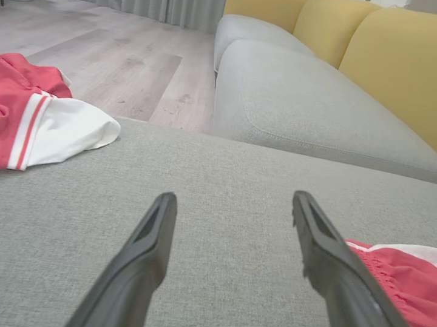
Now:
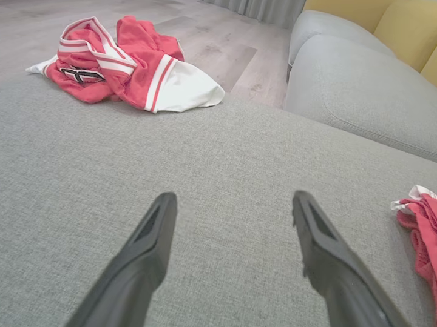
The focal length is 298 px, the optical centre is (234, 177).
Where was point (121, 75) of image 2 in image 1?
out of view
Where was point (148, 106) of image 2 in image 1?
[12, 163]
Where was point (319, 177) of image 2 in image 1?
[230, 220]
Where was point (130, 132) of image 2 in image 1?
out of view
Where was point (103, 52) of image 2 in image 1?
out of view
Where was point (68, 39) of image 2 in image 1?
out of view
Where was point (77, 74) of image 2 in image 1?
out of view
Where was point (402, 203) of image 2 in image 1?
hidden
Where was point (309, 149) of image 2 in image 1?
[220, 183]
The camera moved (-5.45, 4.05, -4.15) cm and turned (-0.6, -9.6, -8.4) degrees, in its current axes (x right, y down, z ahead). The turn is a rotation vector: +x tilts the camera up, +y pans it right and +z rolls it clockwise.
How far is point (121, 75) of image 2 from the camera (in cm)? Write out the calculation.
Same point in image 1: out of view, so can't triangulate
Depth: about 33.5 cm
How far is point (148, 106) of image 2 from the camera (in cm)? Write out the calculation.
Same point in image 1: (12, 163)
Lens distortion: too large to triangulate
Depth: about 34.4 cm
